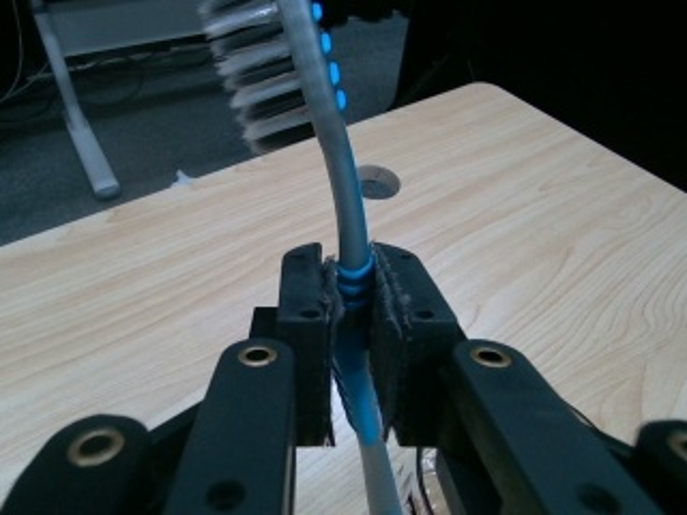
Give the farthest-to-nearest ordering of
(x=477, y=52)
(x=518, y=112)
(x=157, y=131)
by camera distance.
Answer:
(x=157, y=131) → (x=477, y=52) → (x=518, y=112)

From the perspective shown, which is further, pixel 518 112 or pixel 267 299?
pixel 518 112

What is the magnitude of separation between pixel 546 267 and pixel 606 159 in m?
0.189

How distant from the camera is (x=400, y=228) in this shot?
0.397 m

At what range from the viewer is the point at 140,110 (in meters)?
1.663

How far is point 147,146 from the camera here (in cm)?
152.6

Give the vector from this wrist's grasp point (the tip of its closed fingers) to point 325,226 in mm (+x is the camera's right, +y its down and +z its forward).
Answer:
(-15, -33, 275)

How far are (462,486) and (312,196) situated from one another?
35.6 centimetres

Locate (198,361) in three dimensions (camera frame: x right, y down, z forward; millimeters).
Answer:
(-94, 67, 292)

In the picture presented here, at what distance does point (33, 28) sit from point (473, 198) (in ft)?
5.777

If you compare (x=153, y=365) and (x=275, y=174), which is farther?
(x=275, y=174)

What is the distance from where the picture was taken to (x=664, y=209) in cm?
45.5

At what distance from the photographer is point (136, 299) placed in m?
0.317

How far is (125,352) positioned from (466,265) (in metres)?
0.259

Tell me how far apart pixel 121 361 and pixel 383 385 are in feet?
0.822

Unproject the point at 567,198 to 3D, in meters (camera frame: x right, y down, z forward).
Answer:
(0.205, -0.054, 0.449)

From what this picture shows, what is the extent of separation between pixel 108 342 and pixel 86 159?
1294 mm

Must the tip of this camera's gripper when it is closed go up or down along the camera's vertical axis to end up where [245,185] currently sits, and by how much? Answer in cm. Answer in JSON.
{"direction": "up", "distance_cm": 7.2}

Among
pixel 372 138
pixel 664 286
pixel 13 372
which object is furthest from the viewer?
pixel 372 138

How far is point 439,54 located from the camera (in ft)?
4.368

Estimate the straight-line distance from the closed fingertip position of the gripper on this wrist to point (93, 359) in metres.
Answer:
0.239

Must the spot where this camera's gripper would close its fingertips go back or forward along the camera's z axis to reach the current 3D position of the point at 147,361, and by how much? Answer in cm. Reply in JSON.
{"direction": "forward", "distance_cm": 17.4}

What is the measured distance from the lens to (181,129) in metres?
1.610

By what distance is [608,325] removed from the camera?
1.158ft

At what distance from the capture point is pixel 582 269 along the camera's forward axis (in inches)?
15.33

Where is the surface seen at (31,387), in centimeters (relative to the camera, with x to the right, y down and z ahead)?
(-19.0, 7.9, 26.6)

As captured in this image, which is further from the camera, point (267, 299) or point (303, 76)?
point (267, 299)
